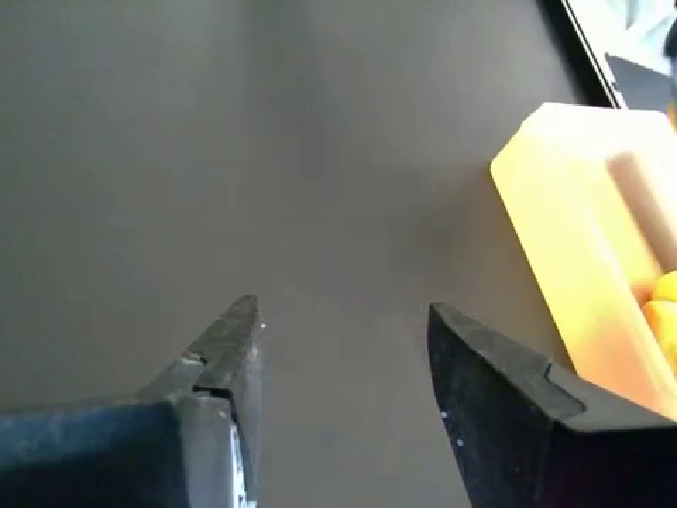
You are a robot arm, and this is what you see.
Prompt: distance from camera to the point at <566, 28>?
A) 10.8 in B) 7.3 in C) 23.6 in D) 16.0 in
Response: C

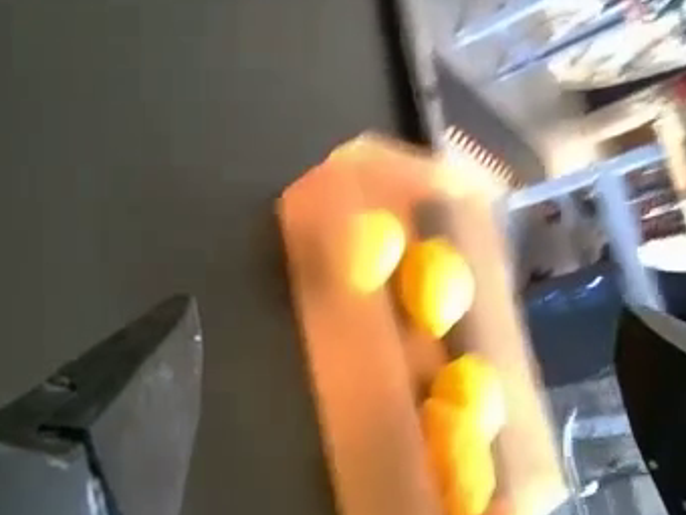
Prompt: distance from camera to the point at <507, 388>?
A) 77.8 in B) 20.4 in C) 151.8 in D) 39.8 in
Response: B

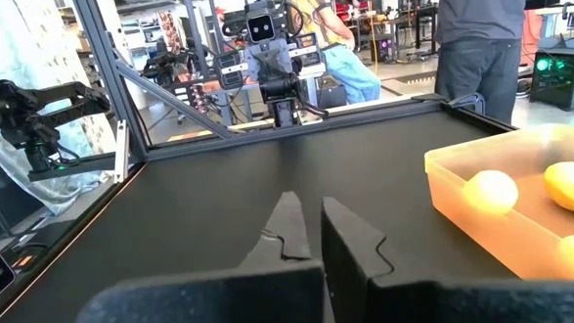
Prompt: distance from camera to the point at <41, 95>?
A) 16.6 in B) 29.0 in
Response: B

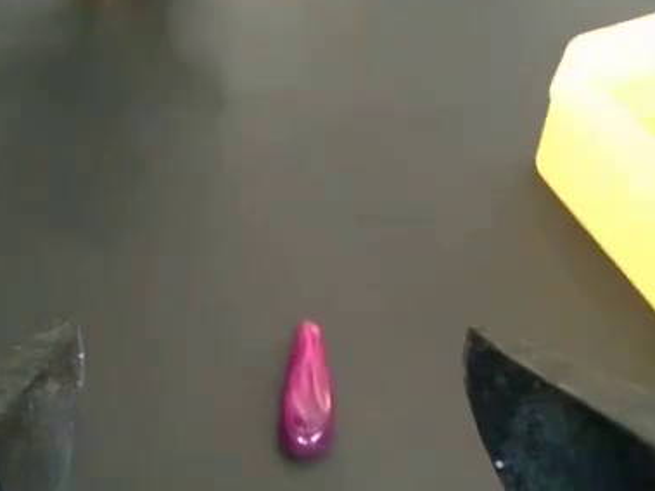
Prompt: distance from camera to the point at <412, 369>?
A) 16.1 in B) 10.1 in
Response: B

